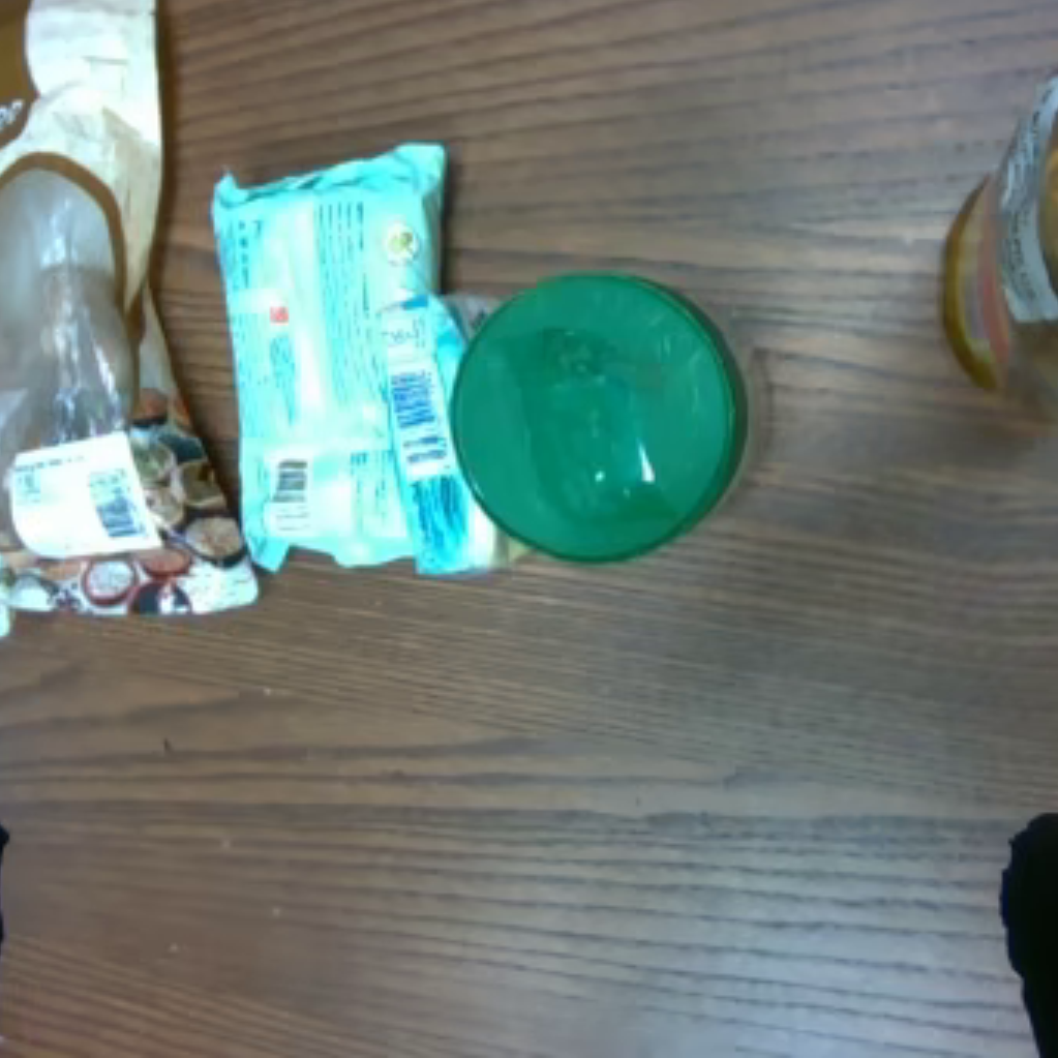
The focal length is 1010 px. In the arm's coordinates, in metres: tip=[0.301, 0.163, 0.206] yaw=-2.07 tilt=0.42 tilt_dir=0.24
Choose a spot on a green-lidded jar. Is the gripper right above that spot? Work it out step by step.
Green-lidded jar: at (603, 401)
Spot straight below the gripper: (741, 530)
Error right in the picture ~ -0.024 m
Error up in the picture ~ 0.039 m
Picture right, in the arm's axes = (cos(yaw), sin(yaw)) = (cos(-2.07), sin(-2.07)) = (-0.479, -0.878)
Picture up, in the arm's axes = (-sin(yaw), cos(yaw)) = (0.878, -0.479)
Move = error right * picture right + error up * picture up = -0.024 * (-0.479, -0.878) + 0.039 * (0.878, -0.479) = (0.046, 0.002) m
Goal = tip + move = (0.301, 0.163) + (0.046, 0.002) = (0.347, 0.165) m
Distance to move = sqrt(0.046**2 + 0.002**2) = 0.046 m
Lined up (within 0.02 m)? 0.046 >= 0.02, so no
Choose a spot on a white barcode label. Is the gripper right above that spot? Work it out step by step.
White barcode label: at (79, 488)
Spot straight below the gripper: (741, 530)
Error right in the picture ~ -0.210 m
Error up in the picture ~ 0.007 m
Picture right, in the arm's axes = (cos(yaw), sin(yaw)) = (cos(-2.07), sin(-2.07)) = (-0.479, -0.878)
Picture up, in the arm's axes = (-sin(yaw), cos(yaw)) = (0.878, -0.479)
Move = error right * picture right + error up * picture up = -0.210 * (-0.479, -0.878) + 0.007 * (0.878, -0.479) = (0.107, 0.181) m
Goal = tip + move = (0.301, 0.163) + (0.107, 0.181) = (0.408, 0.344) m
Distance to move = sqrt(0.107**2 + 0.181**2) = 0.210 m
Lined up (within 0.02 m)? 0.210 >= 0.02, so no
